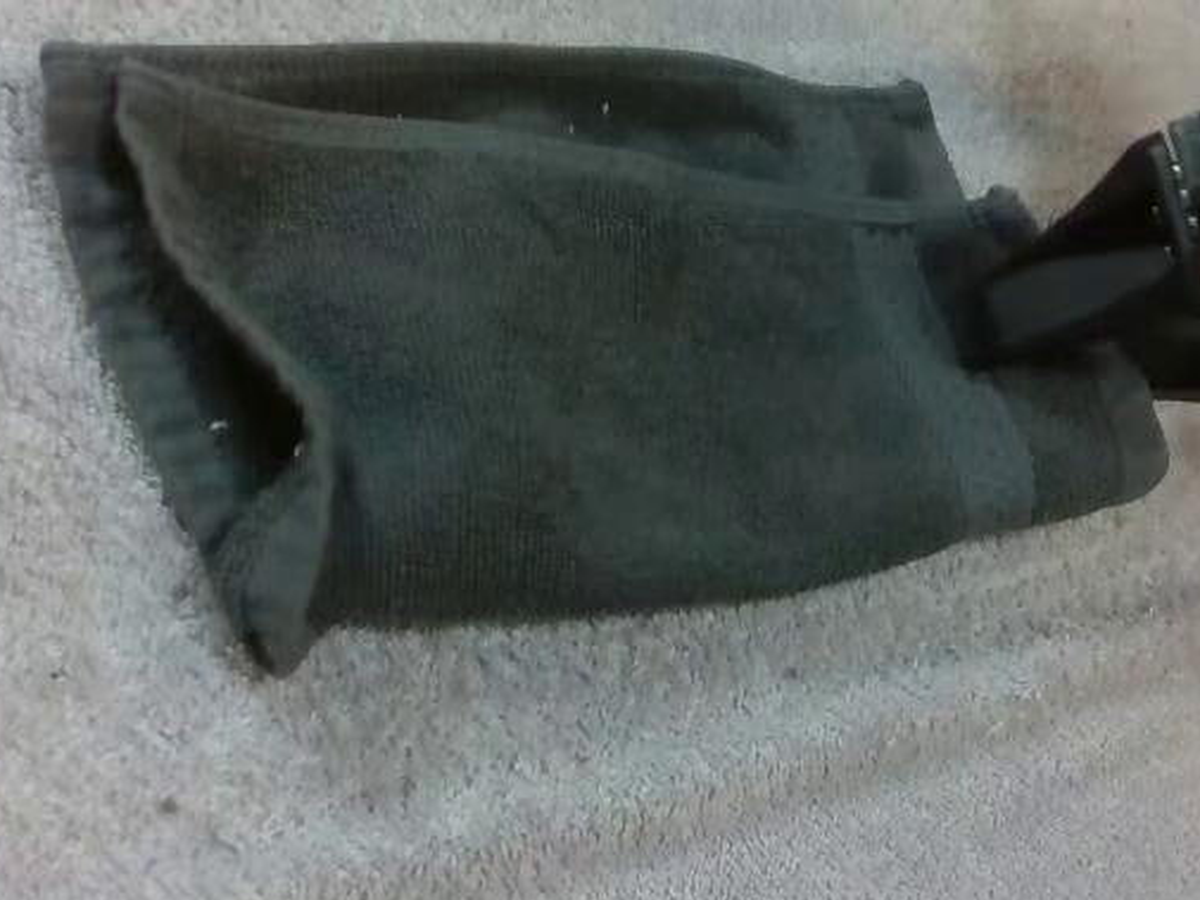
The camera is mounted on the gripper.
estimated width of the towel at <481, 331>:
153 mm
